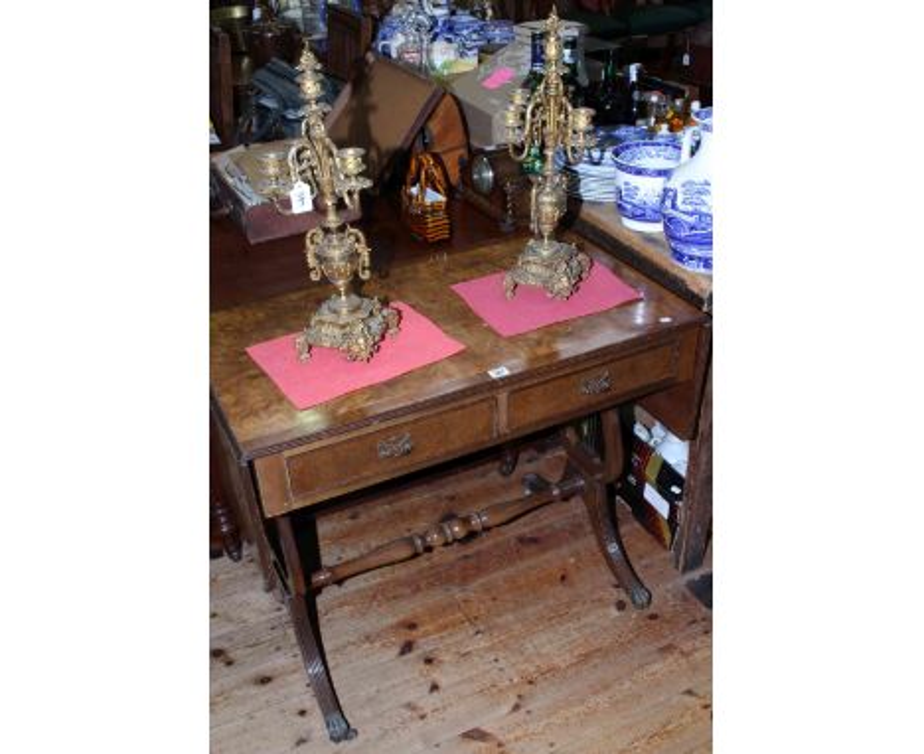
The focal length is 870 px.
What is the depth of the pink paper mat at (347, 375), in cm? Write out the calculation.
Opposite edges: (247, 353), (462, 345)
Real span ≈ 36.4 cm
Apparent span = √((462 − 247)² + (353 − 345)²) = 215 px
Depth = focal length × real span / apparent span = 870 × 36.4 / 215 = 147.3 cm
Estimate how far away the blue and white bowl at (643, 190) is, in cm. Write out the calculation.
Opposite edges: (648, 138), (648, 232)
Real span ≈ 19.1 cm
Apparent span = 232 − 138 = 94 px
Depth = focal length × real span / apparent span = 870 × 19.1 / 94 = 176.8 cm
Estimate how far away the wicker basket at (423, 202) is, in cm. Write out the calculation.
Opposite edges: (426, 150), (427, 243)
Real span ≈ 20.1 cm
Apparent span = √((427 − 426)² + (243 − 150)²) = 93 px
Depth = focal length × real span / apparent span = 870 × 20.1 / 93 = 188.0 cm
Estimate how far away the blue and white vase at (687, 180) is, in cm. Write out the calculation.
Opposite edges: (702, 108), (702, 273)
Real span ≈ 30.3 cm
Apparent span = 273 − 108 = 165 px
Depth = focal length × real span / apparent span = 870 × 30.3 / 165 = 159.8 cm
